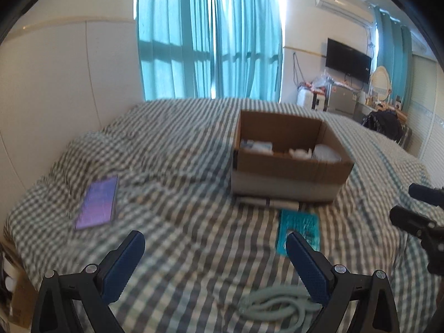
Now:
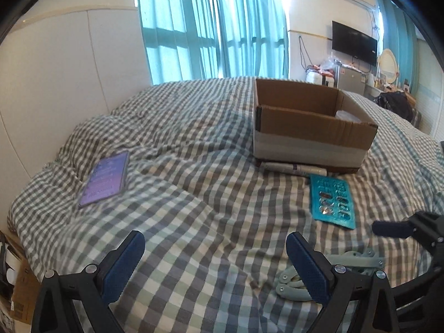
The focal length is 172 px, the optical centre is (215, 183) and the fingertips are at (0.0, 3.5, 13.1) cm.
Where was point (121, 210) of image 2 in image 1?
[113, 242]
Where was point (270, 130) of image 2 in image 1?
[246, 169]
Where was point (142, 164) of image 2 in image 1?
[130, 192]
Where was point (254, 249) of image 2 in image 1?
[223, 277]
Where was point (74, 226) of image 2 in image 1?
[73, 251]
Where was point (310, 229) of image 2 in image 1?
[272, 262]
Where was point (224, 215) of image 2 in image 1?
[199, 245]
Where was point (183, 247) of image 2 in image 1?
[163, 275]
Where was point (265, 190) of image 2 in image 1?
[237, 225]
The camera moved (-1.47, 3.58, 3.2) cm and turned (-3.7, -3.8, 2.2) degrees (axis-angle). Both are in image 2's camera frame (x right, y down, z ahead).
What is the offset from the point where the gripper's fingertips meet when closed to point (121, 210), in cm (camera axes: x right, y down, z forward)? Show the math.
Match in image 1: (113, 242)
Lens distortion: too large to triangulate
Depth by eye ≈ 15.2 cm
Right of the camera ≈ -9.4 cm
Down from the camera ≈ 2.7 cm
Offset = (right, down, depth) - fingertips = (-9.4, 2.7, 15.2) - (0.0, 3.5, 13.1) = (-9.4, -0.8, 2.1) cm
Is that point where the fingertips would close? no
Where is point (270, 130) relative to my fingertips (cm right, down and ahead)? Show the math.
Match in image 1: (246, 169)
Lens distortion: too large to triangulate
Depth by eye ≈ 22.8 cm
Right of the camera ≈ 7.9 cm
Down from the camera ≈ -7.7 cm
Offset = (right, down, depth) - fingertips = (7.9, -7.7, 22.8) - (0.0, 3.5, 13.1) = (7.9, -11.2, 9.7) cm
Is that point where the fingertips would close? no
